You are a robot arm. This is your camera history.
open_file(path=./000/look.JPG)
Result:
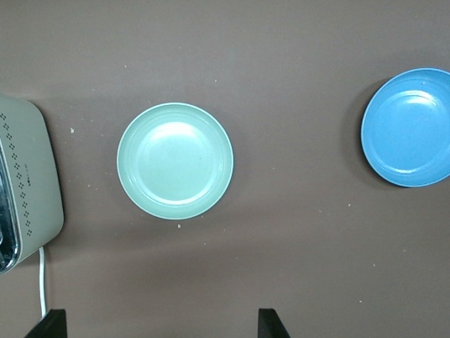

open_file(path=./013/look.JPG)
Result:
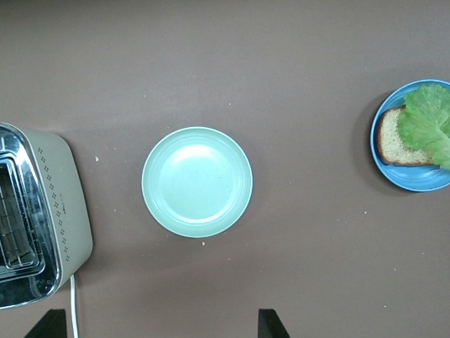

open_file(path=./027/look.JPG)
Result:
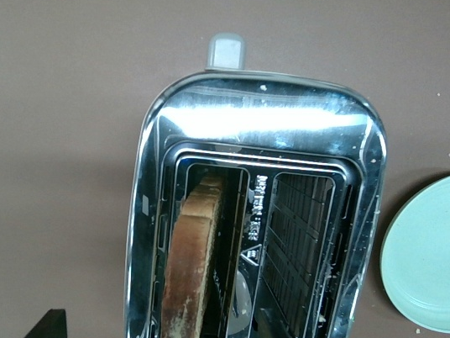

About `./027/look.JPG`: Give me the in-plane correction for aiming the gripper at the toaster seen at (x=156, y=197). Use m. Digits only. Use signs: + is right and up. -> [-0.006, +0.056]
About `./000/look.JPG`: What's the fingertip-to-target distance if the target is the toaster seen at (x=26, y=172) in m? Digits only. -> 0.372
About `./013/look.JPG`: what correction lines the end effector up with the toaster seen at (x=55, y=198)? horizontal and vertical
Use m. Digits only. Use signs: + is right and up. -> [-0.174, +0.027]
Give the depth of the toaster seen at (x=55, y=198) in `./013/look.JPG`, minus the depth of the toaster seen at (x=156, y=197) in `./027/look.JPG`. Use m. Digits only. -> 0.270
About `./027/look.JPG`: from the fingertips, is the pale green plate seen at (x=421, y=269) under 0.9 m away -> yes
